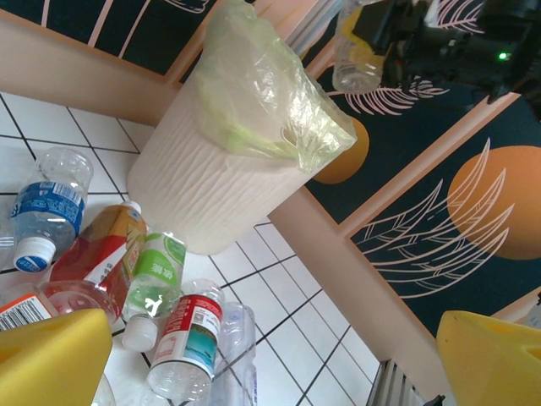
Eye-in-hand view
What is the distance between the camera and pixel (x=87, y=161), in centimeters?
Maybe 41.4 cm.
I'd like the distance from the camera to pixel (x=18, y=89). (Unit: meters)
The depth is 0.502 m.
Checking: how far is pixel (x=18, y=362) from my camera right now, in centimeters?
Looks like 6.3 cm.
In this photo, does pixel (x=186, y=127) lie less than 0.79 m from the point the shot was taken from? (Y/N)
Y
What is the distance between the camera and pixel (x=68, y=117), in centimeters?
Around 55.1 cm.
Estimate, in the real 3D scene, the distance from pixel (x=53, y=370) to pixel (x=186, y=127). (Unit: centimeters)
That's roughly 40.5 cm.
